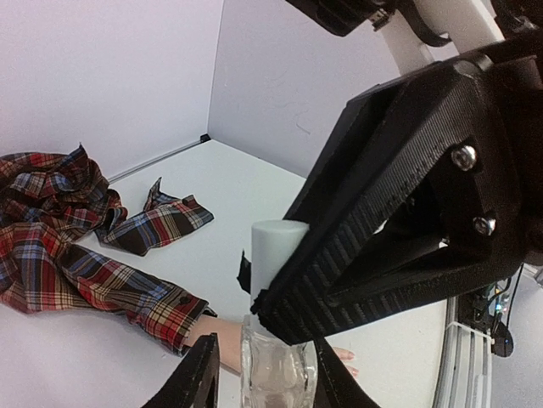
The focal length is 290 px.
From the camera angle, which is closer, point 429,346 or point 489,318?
point 429,346

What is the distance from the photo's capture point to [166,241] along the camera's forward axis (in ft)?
1.491

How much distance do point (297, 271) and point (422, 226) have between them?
1.91 inches

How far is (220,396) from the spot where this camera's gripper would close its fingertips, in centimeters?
25.1

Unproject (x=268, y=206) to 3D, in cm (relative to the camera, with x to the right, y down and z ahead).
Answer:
(0.9, 1.7, 59.6)

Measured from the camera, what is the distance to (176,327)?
28.9cm

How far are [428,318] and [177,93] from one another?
29.37 inches

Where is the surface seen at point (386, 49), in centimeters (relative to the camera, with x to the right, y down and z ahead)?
(26.3, -32.1, 52.8)

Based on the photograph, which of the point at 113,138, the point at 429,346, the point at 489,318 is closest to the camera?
the point at 429,346

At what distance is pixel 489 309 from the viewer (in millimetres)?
396

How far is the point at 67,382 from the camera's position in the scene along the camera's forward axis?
0.769 ft

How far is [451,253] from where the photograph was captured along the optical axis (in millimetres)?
70

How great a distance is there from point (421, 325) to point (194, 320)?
348 millimetres

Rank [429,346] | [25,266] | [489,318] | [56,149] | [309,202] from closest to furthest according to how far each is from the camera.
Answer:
[309,202]
[25,266]
[429,346]
[489,318]
[56,149]

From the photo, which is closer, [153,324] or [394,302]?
[394,302]

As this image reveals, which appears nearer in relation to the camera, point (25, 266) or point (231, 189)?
point (25, 266)

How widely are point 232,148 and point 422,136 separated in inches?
30.27

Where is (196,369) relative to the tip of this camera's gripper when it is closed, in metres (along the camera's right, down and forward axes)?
(-0.019, -0.005, -0.024)

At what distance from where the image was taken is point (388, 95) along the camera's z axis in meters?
0.088

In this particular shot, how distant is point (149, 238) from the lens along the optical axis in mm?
431

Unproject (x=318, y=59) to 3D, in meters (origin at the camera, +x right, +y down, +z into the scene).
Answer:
(0.128, -0.325, 0.617)

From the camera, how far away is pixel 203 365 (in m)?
0.072

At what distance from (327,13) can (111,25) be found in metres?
0.550

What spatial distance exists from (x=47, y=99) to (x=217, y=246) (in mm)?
412

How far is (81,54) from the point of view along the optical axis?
1.374 feet

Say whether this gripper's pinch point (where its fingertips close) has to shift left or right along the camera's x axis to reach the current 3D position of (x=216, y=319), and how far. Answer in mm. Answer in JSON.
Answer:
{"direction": "left", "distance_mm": 57}

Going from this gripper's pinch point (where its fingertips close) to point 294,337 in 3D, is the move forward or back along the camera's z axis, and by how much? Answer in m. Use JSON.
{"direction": "back", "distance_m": 0.027}
